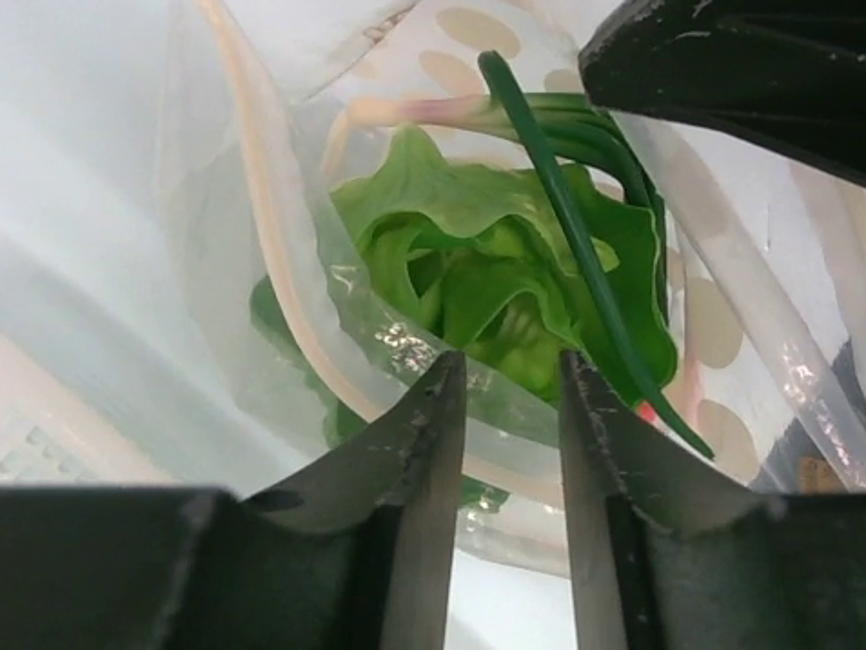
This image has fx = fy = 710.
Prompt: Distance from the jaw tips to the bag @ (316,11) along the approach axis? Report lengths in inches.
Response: 9.2in along the approach axis.

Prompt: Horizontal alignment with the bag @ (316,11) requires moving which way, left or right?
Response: Left, I think.

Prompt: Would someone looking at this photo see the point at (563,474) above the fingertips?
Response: No.

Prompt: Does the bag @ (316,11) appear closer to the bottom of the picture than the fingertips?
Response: No.

